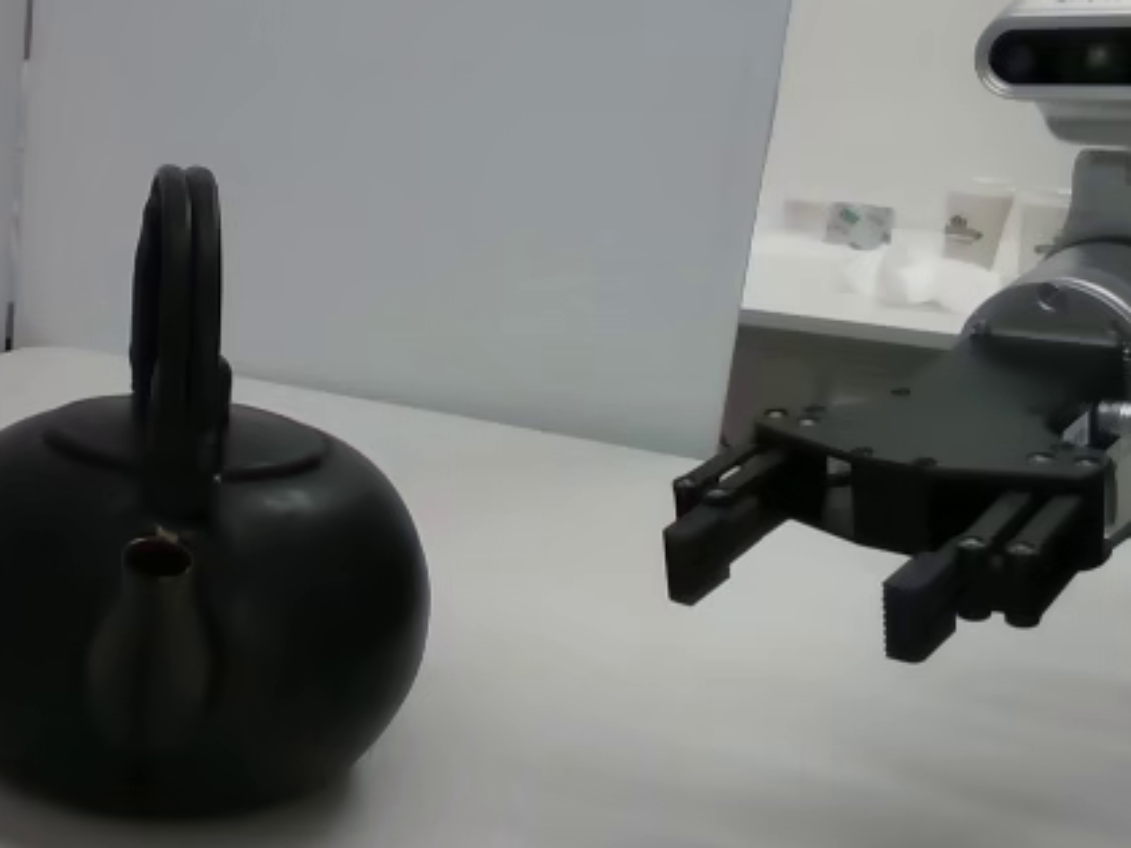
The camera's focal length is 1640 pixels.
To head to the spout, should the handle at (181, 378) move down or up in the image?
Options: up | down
down
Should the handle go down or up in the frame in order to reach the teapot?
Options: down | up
down
